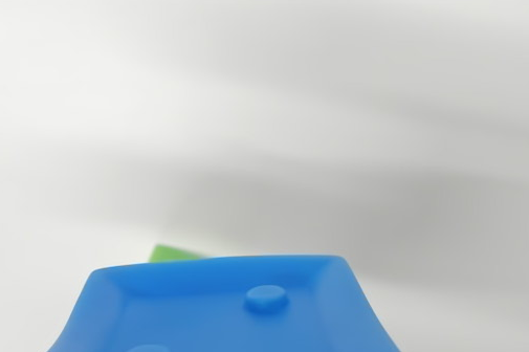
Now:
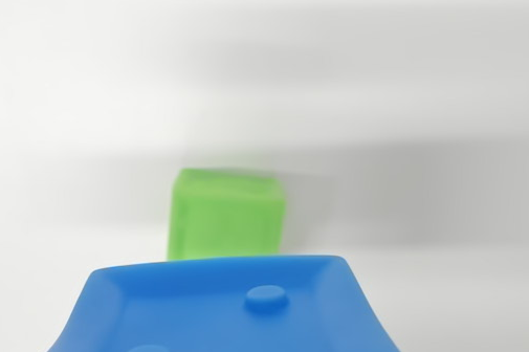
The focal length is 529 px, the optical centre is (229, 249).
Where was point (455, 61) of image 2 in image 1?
[436, 203]
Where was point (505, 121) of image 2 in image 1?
[471, 266]
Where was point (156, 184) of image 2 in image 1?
[128, 255]
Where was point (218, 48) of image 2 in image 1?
[216, 142]
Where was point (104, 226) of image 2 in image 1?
[68, 283]
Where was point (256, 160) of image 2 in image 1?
[230, 252]
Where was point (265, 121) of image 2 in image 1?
[247, 218]
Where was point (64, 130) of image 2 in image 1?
[47, 185]
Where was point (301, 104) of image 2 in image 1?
[284, 210]
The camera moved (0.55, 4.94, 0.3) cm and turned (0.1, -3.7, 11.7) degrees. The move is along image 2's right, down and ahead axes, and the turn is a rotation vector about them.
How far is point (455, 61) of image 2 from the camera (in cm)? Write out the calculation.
Match in image 1: (436, 203)
Lens distortion: small
Without the rotation = (436, 203) rotated by (-0.1, 3.7, -11.7) degrees = (462, 157)
Disparity in y = 157 - 61 = 96 px
Pixels from centre = 157 - 249 = -92 px
Depth = (focal length * move down - pixels from centre * move ahead) / disparity = (529 * 4.94 - (-92) * 0.3) / 96 = (2613.26 - (-27.6)) / 96 = 2640.86 / 96 = 27.5 cm
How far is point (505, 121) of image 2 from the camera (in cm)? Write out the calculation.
Match in image 1: (471, 266)
Lens distortion: small
Without the rotation = (471, 266) rotated by (-0.1, 3.7, -11.7) degrees = (512, 213)
Disparity in y = 213 - 121 = 92 px
Pixels from centre = 213 - 249 = -36 px
Depth = (focal length * move down - pixels from centre * move ahead) / disparity = (529 * 4.94 - (-36) * 0.3) / 92 = (2613.26 - (-10.8)) / 92 = 2624.06 / 92 = 28.5 cm
